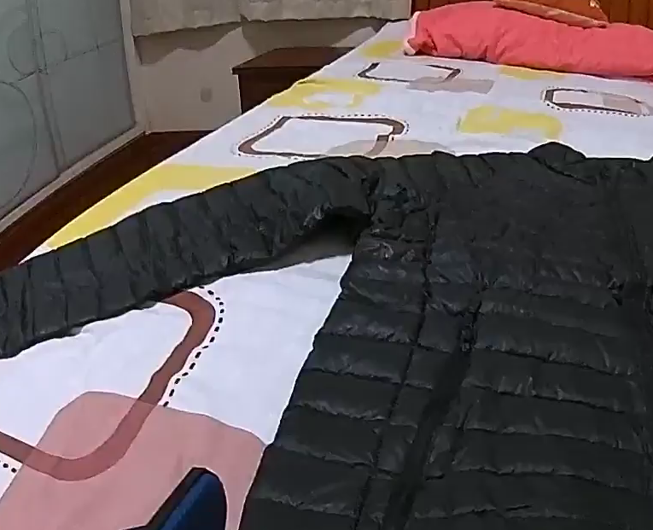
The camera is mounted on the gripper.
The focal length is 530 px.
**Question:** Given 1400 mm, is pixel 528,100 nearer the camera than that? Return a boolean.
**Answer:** True

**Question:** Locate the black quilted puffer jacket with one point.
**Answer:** 556,390

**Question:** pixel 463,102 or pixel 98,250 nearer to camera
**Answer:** pixel 98,250

